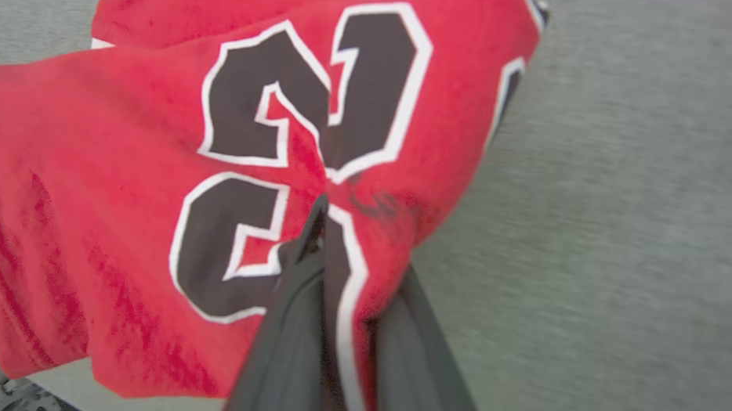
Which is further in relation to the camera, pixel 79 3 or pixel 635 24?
pixel 79 3

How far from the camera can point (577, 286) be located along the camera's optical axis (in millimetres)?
136

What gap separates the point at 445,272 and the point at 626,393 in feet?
0.234

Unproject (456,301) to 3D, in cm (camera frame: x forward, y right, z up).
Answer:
(14.4, 3.3, -3.4)

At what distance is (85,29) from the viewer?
17.8 centimetres

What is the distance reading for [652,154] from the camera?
0.130m

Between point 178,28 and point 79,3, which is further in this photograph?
point 79,3

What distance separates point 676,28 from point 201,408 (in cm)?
24.2

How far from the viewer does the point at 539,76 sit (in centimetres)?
13.6

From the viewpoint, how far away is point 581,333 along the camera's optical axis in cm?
13.7

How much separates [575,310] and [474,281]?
0.112 ft

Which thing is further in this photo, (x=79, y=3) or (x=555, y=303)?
(x=79, y=3)

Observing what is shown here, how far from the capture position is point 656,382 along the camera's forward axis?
133mm

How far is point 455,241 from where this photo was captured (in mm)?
143

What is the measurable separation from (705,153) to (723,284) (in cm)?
4.3

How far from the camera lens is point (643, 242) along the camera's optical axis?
13.2cm

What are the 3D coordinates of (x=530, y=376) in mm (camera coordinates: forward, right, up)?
(141, 58, -60)

